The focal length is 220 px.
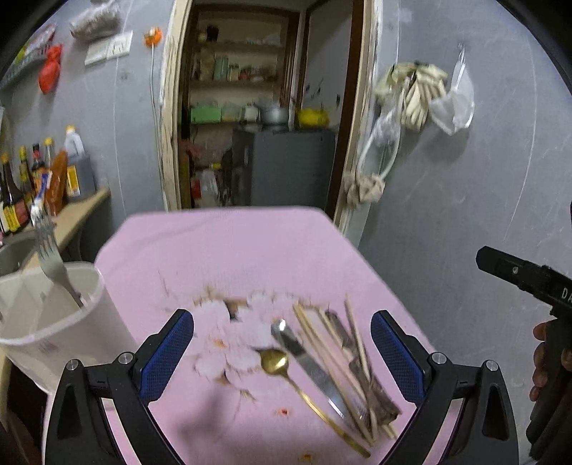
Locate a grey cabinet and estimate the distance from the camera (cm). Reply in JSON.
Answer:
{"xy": [289, 165], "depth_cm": 111.3}

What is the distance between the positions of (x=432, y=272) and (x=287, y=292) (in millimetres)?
629

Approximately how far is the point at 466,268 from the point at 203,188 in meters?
1.61

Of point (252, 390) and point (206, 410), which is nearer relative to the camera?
point (206, 410)

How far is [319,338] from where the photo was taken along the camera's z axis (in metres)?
0.23

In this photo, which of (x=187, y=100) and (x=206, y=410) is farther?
(x=187, y=100)

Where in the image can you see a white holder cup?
(53, 322)

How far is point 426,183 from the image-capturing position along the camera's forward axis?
622mm

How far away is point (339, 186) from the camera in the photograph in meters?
0.92

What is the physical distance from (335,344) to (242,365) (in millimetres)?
103

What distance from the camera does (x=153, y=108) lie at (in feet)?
1.58

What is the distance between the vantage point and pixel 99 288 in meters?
0.10

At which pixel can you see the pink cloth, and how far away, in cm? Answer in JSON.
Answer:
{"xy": [232, 250], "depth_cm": 34.9}

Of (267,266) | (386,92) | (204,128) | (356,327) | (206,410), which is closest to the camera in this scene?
(206,410)

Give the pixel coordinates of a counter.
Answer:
[82,211]

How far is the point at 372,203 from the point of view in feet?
3.02

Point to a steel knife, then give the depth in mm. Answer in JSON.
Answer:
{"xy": [307, 365], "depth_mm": 200}

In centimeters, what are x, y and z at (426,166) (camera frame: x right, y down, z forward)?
(49.8, -28.5, 60.5)

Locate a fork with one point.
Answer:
(48, 247)

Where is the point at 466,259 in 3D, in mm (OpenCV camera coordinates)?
(567, 31, 504)

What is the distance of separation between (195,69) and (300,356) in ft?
6.67

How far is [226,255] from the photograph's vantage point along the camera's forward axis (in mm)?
337

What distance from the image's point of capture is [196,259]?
1.039 ft
